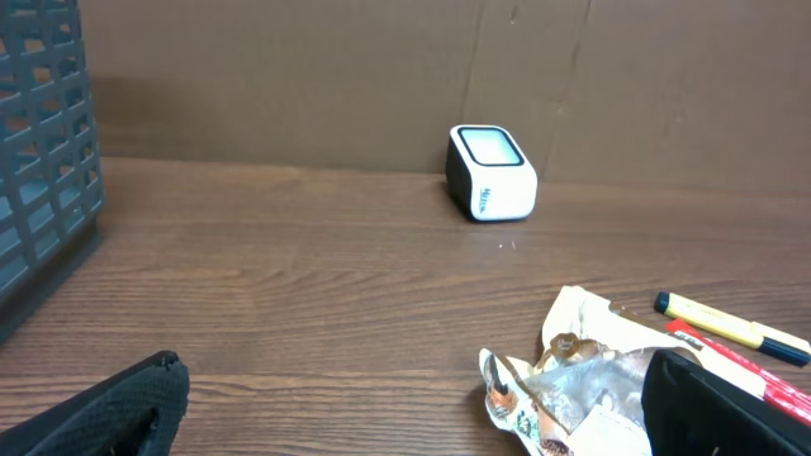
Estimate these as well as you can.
required lateral move for the yellow highlighter marker at <753, 335> = right
the white barcode scanner at <491, 176> L-R distance from jaws (cm; positive means right) = 10
